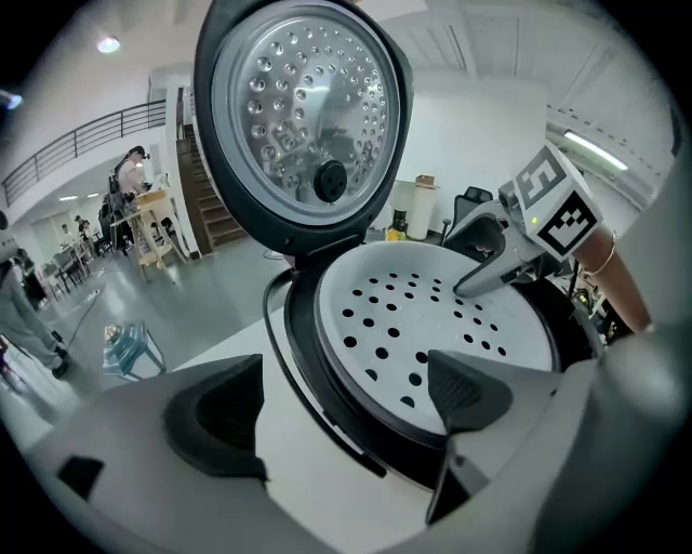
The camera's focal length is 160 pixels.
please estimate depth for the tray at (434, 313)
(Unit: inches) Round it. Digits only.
5
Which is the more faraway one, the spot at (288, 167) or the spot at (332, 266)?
spot at (332, 266)
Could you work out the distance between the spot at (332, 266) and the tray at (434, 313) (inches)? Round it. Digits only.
4
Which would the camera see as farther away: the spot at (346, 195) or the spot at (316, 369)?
spot at (346, 195)
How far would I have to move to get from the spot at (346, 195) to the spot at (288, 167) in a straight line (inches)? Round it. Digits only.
3
